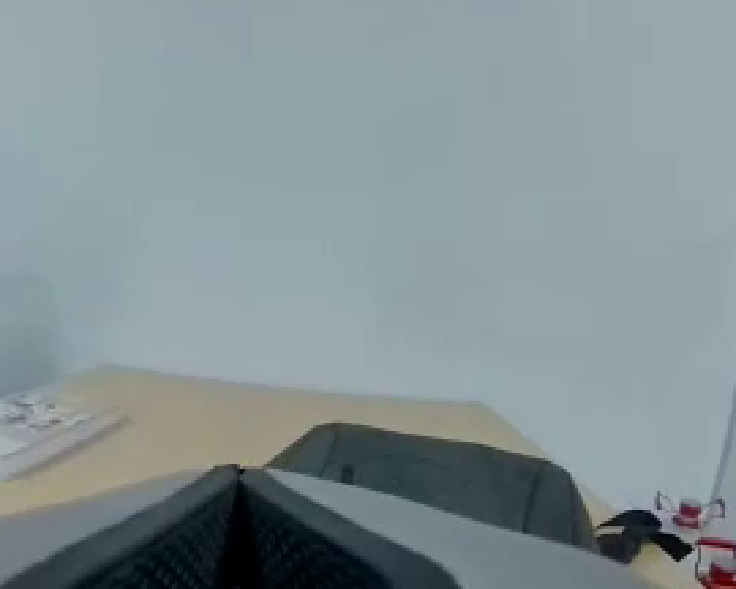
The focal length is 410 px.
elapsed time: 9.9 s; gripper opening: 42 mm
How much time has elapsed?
9.9 seconds
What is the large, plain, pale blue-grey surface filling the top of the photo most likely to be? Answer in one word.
Wall
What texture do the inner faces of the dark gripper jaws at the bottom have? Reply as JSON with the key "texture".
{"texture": "fine grid of small bumps"}
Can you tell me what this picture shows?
A gripper with dark textured jaws is in front of a light wooden surface holding a dark grey-green object, with a plain pale blue-grey background and some red and clear items at the lower right.
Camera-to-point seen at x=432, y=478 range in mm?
~417 mm.
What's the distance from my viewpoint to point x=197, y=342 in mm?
~971 mm.
